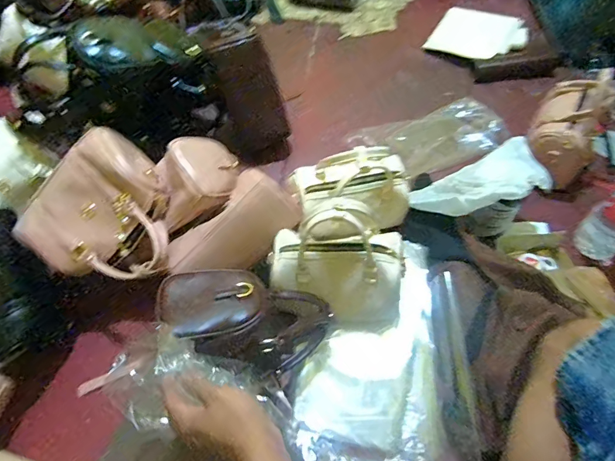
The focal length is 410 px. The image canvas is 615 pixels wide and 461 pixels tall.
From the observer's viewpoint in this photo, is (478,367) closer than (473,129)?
Yes

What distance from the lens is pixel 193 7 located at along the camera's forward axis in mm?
1185

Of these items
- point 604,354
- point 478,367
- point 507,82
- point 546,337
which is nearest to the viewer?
point 604,354

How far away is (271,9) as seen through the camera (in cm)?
141.1

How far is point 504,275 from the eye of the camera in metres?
0.68

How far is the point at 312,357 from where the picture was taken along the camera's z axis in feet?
2.28

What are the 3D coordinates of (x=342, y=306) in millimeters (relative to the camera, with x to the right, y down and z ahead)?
(59, 126, 673)

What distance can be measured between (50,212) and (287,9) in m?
1.13

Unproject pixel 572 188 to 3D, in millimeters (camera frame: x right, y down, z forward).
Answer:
(587, -93, 852)

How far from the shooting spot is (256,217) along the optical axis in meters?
0.70

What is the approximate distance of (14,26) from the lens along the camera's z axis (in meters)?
1.00

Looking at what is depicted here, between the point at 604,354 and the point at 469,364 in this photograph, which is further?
the point at 469,364

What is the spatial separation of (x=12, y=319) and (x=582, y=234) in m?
1.07

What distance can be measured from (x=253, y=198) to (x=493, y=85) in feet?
2.90

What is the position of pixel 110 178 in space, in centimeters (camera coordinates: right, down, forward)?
(-30.3, -8.2, 66.9)

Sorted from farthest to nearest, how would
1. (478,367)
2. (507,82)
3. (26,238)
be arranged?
(507,82), (26,238), (478,367)

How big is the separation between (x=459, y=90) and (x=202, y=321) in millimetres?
1077

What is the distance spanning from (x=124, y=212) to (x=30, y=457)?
390 mm

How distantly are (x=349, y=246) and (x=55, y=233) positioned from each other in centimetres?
47.1

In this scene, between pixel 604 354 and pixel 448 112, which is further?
pixel 448 112

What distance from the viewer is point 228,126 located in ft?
3.21

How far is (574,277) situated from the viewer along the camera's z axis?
0.73 m

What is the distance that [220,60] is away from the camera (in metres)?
0.92
